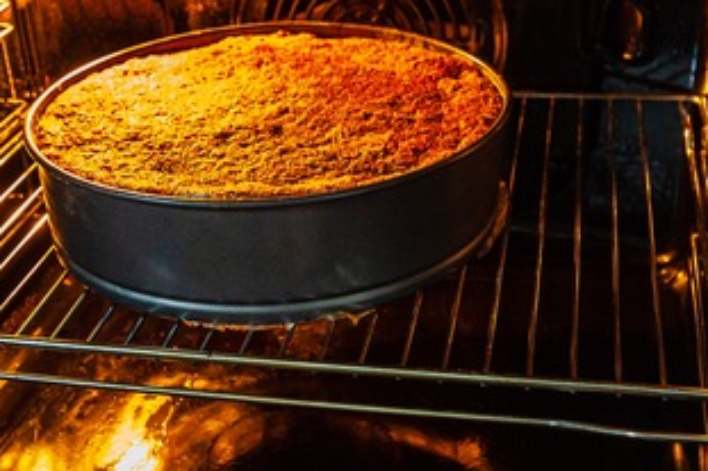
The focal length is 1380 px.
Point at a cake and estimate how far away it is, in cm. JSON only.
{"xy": [269, 114], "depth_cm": 67.2}
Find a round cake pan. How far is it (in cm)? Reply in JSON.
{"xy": [276, 228], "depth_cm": 57.6}
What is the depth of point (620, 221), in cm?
79.7
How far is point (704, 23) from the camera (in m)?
0.72
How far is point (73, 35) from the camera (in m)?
0.80
